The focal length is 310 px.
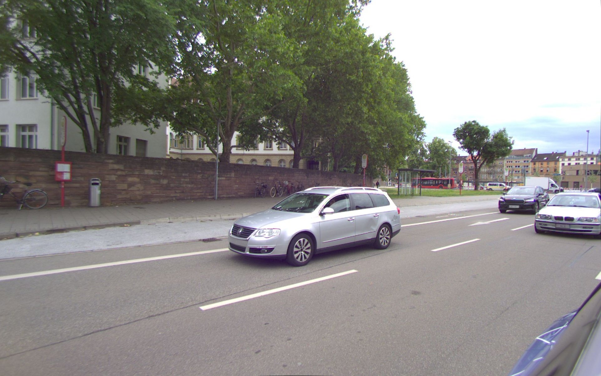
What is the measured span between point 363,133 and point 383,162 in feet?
83.9

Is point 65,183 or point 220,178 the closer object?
point 65,183

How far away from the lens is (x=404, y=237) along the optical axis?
929cm

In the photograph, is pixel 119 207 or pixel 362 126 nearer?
pixel 119 207

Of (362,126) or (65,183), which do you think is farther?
(362,126)

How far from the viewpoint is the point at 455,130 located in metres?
49.8

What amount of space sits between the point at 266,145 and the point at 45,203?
5372 centimetres

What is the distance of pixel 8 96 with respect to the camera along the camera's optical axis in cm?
1965

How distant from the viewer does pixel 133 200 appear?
15.0 meters

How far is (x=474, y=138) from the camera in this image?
4853 centimetres

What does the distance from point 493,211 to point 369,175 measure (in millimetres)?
30988

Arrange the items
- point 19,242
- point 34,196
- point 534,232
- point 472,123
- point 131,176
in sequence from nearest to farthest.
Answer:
point 19,242 < point 534,232 < point 34,196 < point 131,176 < point 472,123

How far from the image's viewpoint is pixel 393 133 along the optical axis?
27.3 metres

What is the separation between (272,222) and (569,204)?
486 inches

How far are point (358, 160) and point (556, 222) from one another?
118 feet

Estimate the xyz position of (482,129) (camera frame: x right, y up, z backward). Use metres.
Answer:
(28.04, 7.97, -46.86)

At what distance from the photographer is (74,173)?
13089mm

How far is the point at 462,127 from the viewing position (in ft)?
162

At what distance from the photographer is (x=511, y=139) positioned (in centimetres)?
4855

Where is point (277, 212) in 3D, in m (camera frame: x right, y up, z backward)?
(-0.41, -0.58, -6.63)

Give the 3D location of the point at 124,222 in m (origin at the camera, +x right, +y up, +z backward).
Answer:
(-5.63, -1.21, -10.16)

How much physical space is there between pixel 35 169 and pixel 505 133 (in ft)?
184

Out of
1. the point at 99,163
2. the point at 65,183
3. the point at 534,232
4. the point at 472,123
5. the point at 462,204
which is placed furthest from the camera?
the point at 472,123
